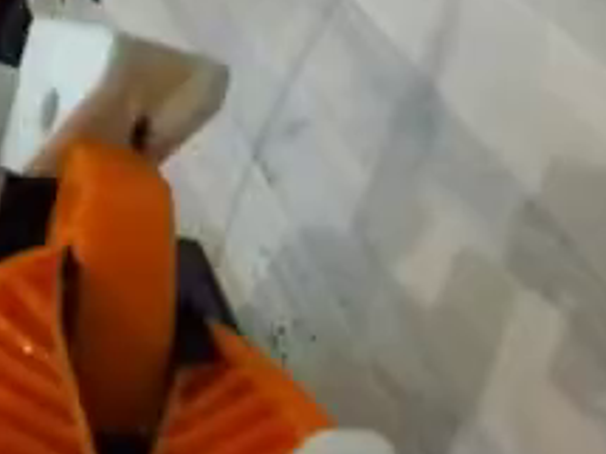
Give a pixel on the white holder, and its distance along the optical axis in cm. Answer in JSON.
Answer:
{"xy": [105, 94], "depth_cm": 22.0}

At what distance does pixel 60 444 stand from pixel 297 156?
331 millimetres

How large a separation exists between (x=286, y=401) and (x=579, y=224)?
7.54 inches

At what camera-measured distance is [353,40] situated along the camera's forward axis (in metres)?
0.46

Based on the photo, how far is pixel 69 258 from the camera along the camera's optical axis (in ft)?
0.61

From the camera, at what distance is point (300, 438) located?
163mm

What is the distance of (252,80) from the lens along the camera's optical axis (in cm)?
52.5

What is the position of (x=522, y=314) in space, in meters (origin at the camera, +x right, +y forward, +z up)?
(0.068, 0.349, -0.028)

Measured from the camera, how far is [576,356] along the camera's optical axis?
329 mm

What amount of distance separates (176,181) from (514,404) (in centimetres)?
27.9

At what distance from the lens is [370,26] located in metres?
0.45

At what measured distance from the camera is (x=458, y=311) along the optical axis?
37.4 centimetres

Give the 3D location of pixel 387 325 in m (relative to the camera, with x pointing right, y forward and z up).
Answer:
(0.030, 0.403, -0.037)

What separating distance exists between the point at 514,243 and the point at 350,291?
8.6 cm

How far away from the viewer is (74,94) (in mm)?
223
